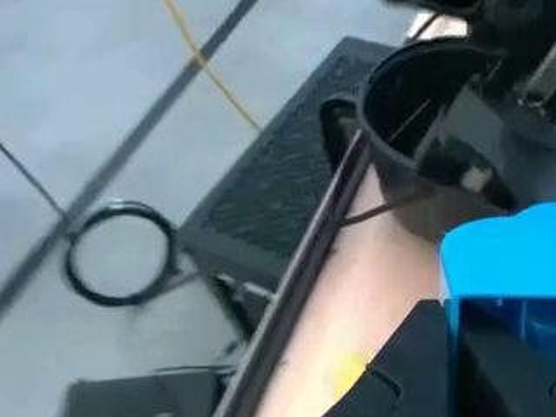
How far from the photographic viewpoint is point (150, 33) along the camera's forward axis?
8.340ft

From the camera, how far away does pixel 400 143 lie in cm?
56.4

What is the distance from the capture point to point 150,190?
1.933m

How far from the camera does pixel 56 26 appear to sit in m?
2.707

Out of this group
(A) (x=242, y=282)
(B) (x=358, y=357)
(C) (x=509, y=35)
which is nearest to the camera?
(C) (x=509, y=35)

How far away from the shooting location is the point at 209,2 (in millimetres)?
2621

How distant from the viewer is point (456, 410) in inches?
3.44

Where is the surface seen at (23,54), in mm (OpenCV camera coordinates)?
(-1031, -637, 2602)

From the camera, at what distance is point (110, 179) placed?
199.9 centimetres

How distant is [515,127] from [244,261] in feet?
2.423

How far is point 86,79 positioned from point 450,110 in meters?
2.366

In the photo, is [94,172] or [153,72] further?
[153,72]

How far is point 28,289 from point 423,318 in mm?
1818

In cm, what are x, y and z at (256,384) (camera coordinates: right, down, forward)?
(-1.6, 14.4, 46.7)

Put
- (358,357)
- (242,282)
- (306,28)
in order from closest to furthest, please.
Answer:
(358,357) → (242,282) → (306,28)

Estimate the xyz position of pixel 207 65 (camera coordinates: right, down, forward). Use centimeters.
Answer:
(-26.2, -56.1, 232.2)

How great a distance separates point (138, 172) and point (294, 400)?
1.625 m

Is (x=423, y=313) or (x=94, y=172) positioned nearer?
(x=423, y=313)

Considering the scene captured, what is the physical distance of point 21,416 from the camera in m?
1.489

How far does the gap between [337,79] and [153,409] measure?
699 millimetres

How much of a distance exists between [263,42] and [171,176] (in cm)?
74.6

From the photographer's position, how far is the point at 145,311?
5.249 ft

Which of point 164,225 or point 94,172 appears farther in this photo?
point 94,172
